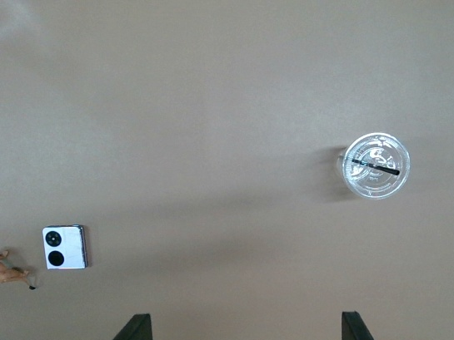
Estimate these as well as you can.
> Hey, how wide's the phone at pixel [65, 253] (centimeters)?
~8.2 cm
